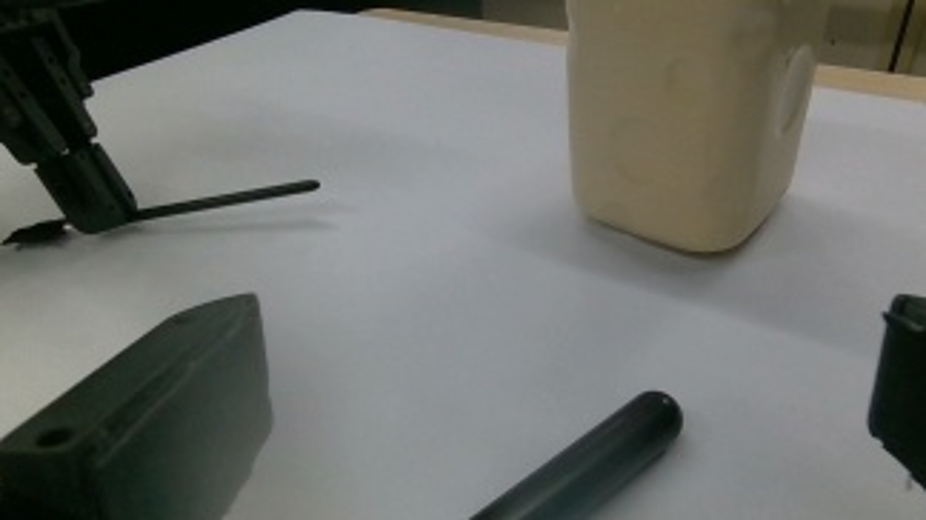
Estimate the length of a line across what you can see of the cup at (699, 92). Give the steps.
Physical size ≈ 9.6 cm
Edge pixels: (570, 92), (810, 92)
Size in pixels = 810 − 570 = 240 px
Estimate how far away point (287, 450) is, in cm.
19.8
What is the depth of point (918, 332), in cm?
8.1
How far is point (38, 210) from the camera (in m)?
0.347
